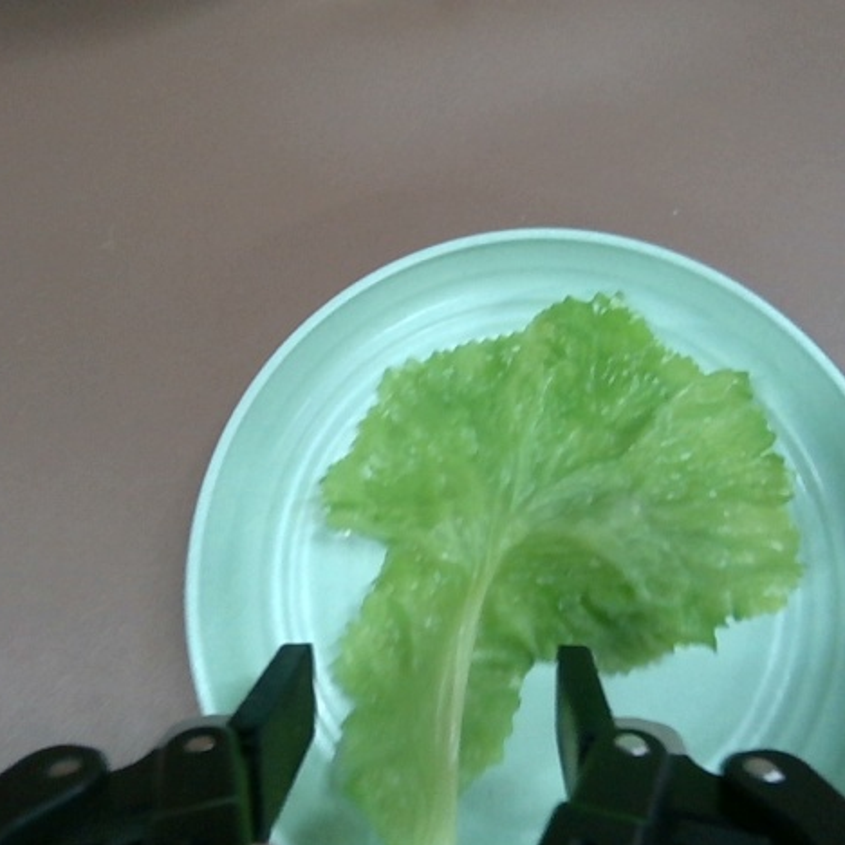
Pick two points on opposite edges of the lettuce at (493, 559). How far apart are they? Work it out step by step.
Physical span ≈ 14.1 cm
Endpoints: (338, 681), (733, 372)
Span in the image = √((733 - 338)² + (681 - 372)²) = 502 px
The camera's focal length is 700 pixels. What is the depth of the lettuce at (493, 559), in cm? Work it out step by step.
Depth = focal length · physical span / span in the image = 700 · 14.1 / 502 = 19.7 cm
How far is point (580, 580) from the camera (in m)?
0.19
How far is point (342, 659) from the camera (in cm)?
18.8
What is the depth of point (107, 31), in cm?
25.4
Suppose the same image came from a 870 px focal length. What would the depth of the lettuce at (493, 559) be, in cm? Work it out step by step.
Depth = focal length · physical span / span in the image = 870 · 14.1 / 502 = 24.4 cm
